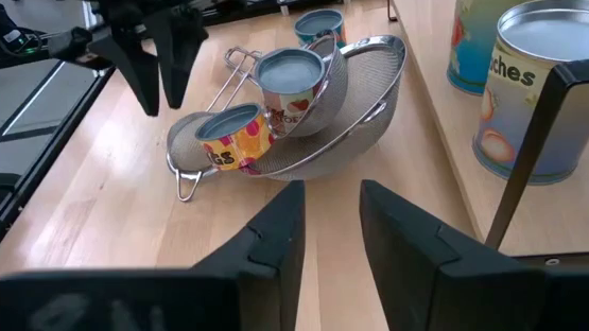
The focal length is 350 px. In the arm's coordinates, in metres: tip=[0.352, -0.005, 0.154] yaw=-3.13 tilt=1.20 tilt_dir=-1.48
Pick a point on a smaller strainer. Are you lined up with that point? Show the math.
Smaller strainer: at (186, 140)
Going straight down, the gripper lands: below the picture
Offset right in the picture ≈ -0.161 m
Offset up in the picture ≈ 0.192 m
Picture right, in the arm's axes = (cos(yaw), sin(yaw)) = (cos(-3.13), sin(-3.13)) = (-1.000, -0.012)
Picture up, in the arm's axes = (-sin(yaw), cos(yaw)) = (0.012, -1.000)
Move = offset right · picture right + offset up · picture up = -0.161 · (-1.000, -0.012) + 0.192 · (0.012, -1.000) = (0.163, -0.190) m
New position = tip + move = (0.352, -0.005) + (0.163, -0.190) = (0.515, -0.195) m
Length of the move = √(0.163² + (-0.190)²) = 0.250 m
Lined up (within 0.02 m)? 0.250 ≥ 0.02, so no
